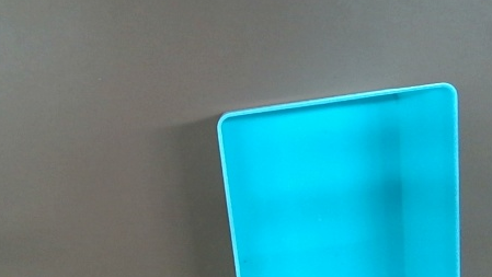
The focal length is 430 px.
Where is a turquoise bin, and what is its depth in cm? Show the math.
Pixel: (342, 184)
Opposite edges: (234, 251), (459, 222)
Size in the image = √((459 - 234)² + (251 - 222)²) = 227 px
Real size ≈ 25.7 cm
Distance from the camera = focal length × real size / size in the image = 430 × 25.7 / 227 = 48.7 cm
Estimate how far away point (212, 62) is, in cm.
51.0
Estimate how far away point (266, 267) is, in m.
0.559
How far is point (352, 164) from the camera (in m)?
0.533
